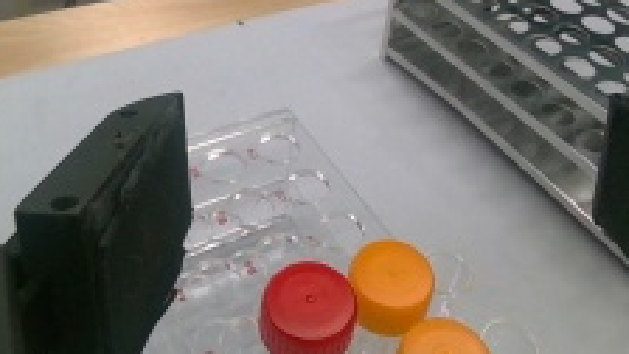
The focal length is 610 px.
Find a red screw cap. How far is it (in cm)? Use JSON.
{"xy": [307, 299], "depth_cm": 13.0}
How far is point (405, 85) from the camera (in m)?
0.407
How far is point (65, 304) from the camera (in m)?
0.069
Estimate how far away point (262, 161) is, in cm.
24.1
